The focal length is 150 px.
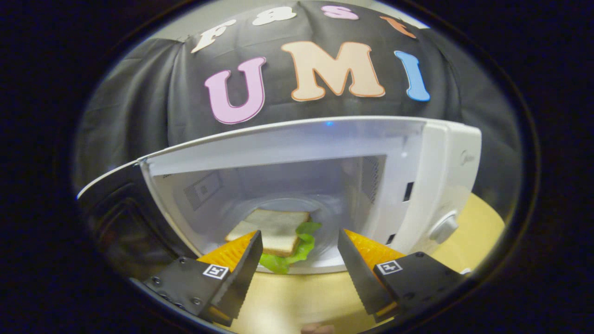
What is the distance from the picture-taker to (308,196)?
42.1cm

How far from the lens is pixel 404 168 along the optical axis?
0.124 metres

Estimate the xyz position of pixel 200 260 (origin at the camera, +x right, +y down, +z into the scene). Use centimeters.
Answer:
(-7.0, 7.4, 7.1)

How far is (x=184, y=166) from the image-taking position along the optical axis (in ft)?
0.472

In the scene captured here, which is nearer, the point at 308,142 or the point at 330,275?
the point at 308,142

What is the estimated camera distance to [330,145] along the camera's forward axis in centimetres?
12.5

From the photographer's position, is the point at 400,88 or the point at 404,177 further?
the point at 400,88

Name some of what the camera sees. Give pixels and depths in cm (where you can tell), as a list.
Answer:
- sandwich (274, 234)
- control knob (444, 227)
- round plate (325, 250): 24.4 cm

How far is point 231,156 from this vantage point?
0.137 meters

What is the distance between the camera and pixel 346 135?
0.120 m

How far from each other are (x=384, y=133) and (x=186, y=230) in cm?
31.9

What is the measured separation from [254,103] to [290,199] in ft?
1.403

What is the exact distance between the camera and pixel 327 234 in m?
0.283

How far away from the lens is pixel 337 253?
0.760 ft

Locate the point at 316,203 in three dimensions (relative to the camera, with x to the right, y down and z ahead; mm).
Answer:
(50, 99, 391)

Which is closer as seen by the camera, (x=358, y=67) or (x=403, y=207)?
(x=403, y=207)

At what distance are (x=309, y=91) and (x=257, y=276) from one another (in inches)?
25.70

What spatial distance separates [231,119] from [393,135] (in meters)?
0.584
